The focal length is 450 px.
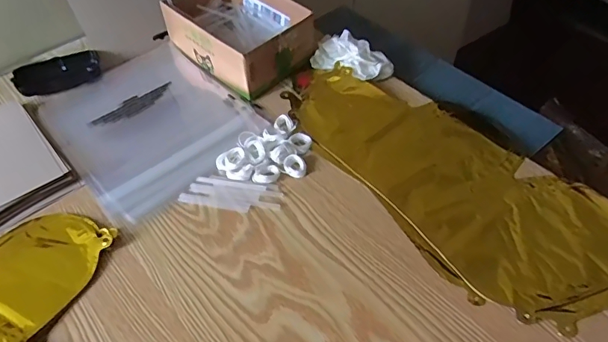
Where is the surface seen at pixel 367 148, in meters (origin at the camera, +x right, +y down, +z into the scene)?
(0.075, -0.025, 0.537)

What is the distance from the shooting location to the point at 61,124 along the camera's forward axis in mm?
585

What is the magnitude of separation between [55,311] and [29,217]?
0.129 m

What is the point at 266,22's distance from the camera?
0.669 metres

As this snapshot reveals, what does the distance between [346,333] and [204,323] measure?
0.130m

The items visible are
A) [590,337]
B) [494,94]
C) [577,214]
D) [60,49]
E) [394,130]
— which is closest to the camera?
[590,337]

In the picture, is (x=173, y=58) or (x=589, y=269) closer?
(x=589, y=269)

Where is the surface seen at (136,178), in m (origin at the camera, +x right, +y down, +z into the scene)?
(-0.195, 0.010, 0.526)

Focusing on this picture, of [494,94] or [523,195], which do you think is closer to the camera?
[523,195]

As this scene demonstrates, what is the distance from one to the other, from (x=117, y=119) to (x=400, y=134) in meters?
0.361

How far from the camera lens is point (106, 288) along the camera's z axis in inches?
17.10

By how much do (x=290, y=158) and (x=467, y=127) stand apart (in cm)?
23.2

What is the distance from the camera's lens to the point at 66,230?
0.474 meters

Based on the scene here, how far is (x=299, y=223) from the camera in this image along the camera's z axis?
476 mm

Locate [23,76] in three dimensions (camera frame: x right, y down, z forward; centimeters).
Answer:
(-37.9, -12.7, 61.9)

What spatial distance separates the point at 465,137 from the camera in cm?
55.5

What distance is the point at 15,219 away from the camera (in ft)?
1.613

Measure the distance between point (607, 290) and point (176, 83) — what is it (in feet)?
1.808

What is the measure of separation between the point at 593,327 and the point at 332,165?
29.7 cm

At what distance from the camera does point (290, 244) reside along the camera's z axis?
1.505ft

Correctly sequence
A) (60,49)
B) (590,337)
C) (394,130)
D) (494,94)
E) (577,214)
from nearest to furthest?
(590,337) → (577,214) → (394,130) → (494,94) → (60,49)

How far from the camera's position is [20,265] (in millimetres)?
449

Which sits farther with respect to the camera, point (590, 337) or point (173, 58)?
point (173, 58)
